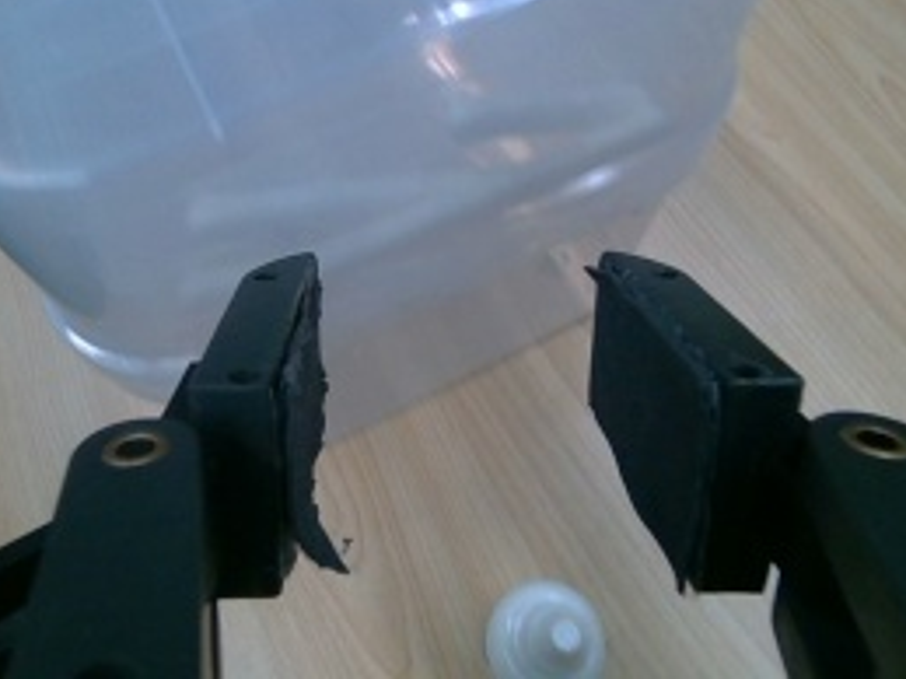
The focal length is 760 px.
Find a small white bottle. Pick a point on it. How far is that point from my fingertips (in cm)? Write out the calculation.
Where the fingertips would meet: at (454, 317), depth: about 11.2 cm
Small white bottle: at (547, 642), depth: about 18.7 cm
Ahead = object depth - fingertip depth = 18.7 - 11.2 = 7.5 cm
Right of the fingertips: about 2.9 cm
Down from the fingertips: about 8.6 cm
Distance = sqrt(ahead^2 + right^2 + down^2) = sqrt(7.5^2 + 2.9^2 + 8.6^2) = 11.8 cm
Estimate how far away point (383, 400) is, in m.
0.268
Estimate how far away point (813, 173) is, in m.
0.315
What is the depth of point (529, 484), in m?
0.263
